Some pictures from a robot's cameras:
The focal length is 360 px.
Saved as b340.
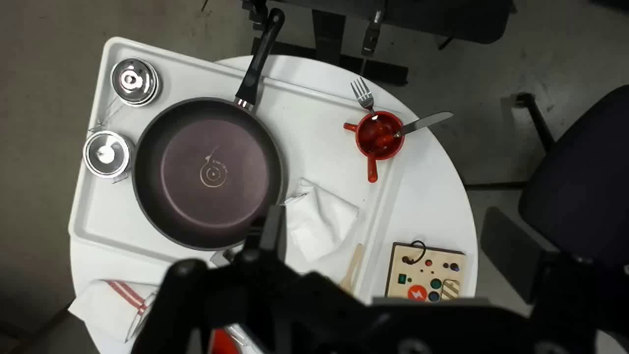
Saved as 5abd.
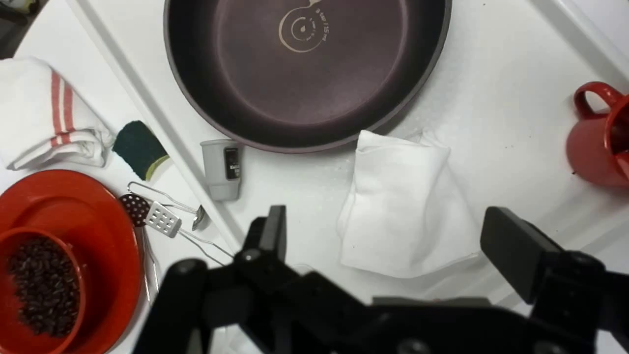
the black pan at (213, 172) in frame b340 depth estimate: 79.1 cm
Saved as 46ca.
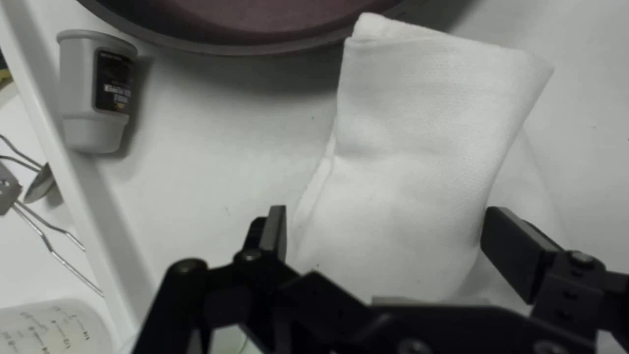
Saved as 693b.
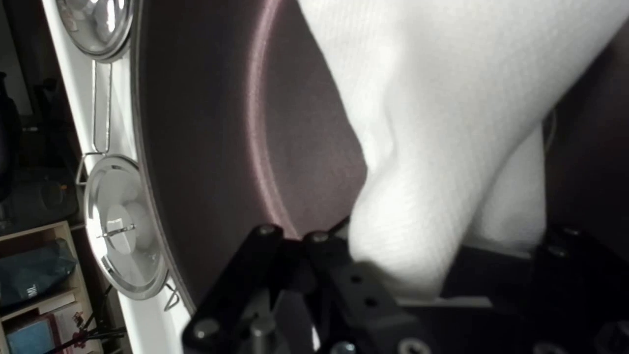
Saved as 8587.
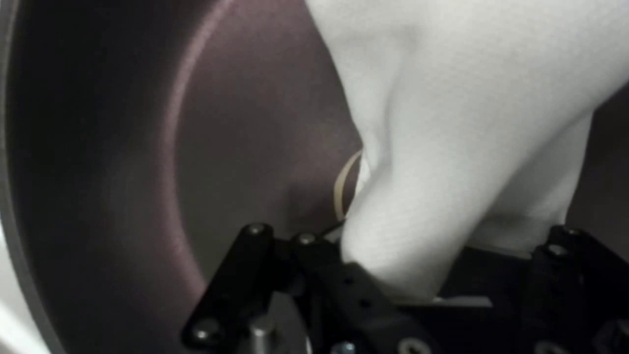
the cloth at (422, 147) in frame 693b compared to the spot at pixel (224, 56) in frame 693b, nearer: The cloth at (422, 147) in frame 693b
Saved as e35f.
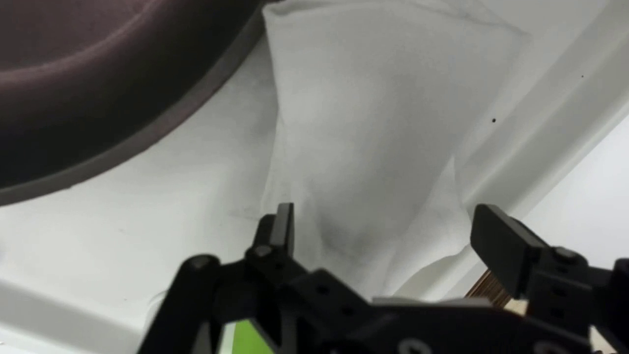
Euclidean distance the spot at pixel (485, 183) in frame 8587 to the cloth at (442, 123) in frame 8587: 2.1 cm
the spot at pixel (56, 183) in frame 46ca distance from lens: 25.6 cm
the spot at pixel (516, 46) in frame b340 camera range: 142.4 cm
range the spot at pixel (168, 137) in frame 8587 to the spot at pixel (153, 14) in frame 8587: 5.8 cm
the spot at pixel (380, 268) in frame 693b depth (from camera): 10.8 cm
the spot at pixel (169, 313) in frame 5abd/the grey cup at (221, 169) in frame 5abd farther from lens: The grey cup at (221, 169) in frame 5abd
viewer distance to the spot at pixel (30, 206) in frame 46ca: 26.2 cm
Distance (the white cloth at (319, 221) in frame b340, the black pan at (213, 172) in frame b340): 26.1 cm
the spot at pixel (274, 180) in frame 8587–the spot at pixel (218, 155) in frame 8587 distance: 3.2 cm
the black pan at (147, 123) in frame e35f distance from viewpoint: 13.0 cm
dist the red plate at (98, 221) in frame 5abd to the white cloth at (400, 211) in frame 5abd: 40.4 cm
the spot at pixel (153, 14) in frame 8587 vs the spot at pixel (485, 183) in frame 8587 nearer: The spot at pixel (485, 183) in frame 8587
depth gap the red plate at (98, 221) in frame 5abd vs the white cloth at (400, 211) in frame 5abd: 13.2 cm
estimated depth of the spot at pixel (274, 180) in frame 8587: 18.0 cm
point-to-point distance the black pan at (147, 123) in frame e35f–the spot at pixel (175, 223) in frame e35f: 10.1 cm
